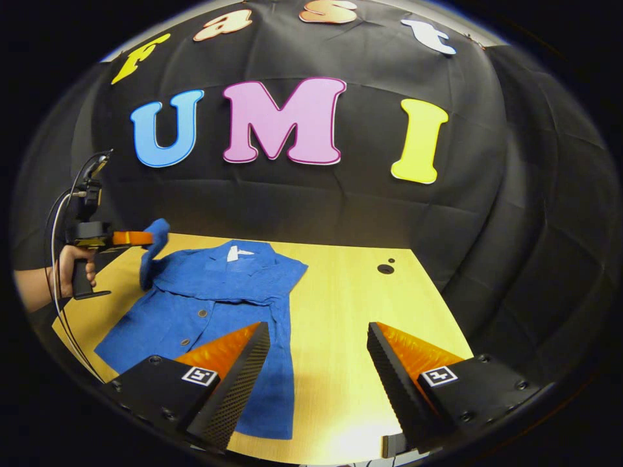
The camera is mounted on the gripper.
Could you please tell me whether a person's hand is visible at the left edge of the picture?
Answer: Yes, a person's hand is visible at the left edge.
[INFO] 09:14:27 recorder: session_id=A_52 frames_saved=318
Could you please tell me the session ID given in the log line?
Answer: A_52
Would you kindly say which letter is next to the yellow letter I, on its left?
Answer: The pink letter M is next to the yellow letter I, on its left.
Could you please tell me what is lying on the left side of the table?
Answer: A blue buttoned shirt
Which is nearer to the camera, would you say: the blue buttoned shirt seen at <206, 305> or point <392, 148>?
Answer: blue buttoned shirt seen at <206, 305>
